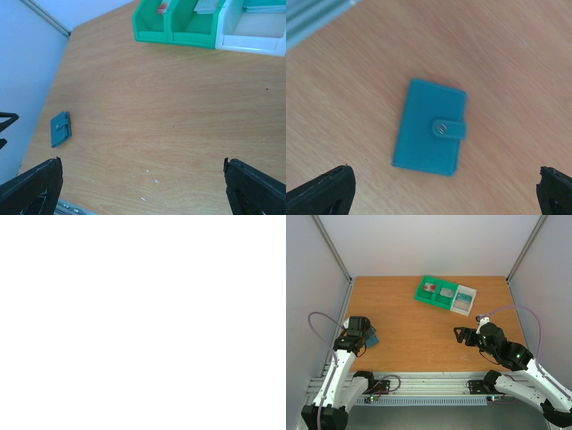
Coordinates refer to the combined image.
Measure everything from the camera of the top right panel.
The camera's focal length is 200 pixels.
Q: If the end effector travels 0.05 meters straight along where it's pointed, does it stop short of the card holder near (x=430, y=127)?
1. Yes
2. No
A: 1
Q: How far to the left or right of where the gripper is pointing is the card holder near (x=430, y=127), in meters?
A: Left: 0.019 meters
